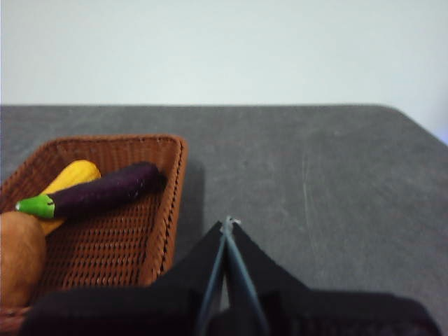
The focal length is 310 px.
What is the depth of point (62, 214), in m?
0.312
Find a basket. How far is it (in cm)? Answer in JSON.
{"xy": [171, 203], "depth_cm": 31.1}
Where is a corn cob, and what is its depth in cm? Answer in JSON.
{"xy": [71, 178], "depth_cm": 35.7}
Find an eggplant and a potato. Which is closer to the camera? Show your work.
Eggplant: at (99, 191), depth ≈ 33.9 cm
Potato: at (17, 255), depth ≈ 24.9 cm
Depths: 24.9 < 33.9
Answer: potato
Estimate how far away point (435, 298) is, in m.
0.300
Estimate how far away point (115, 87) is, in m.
0.703
